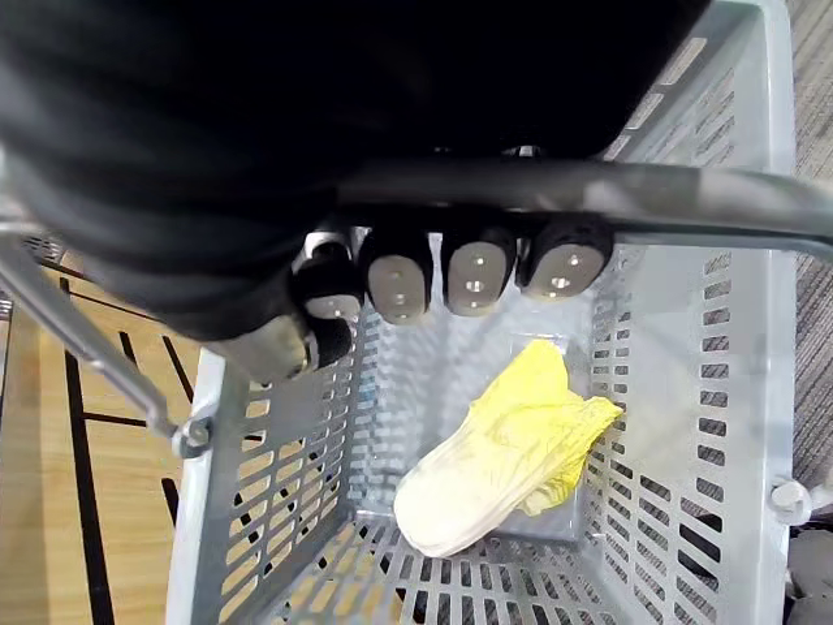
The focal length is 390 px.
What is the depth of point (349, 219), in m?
0.079
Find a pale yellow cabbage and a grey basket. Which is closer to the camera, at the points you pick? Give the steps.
Pale yellow cabbage: at (501, 456), depth ≈ 30.7 cm
Grey basket: at (747, 340), depth ≈ 16.5 cm
Depths: 16.5 < 30.7
Closer: grey basket
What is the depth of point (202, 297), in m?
0.062
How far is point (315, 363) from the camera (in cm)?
9.9
